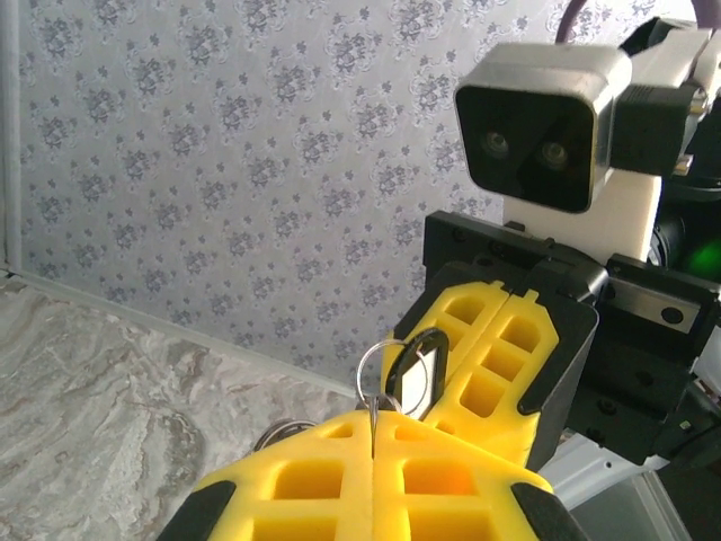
The picture puts point column 354, row 324 at a depth of 77 centimeters.
Along the depth axis, point column 648, row 80 lies beyond point column 433, row 481 by 4 centimeters.
The segment joining point column 433, row 481 and point column 16, row 251 has a length of 88 centimeters.
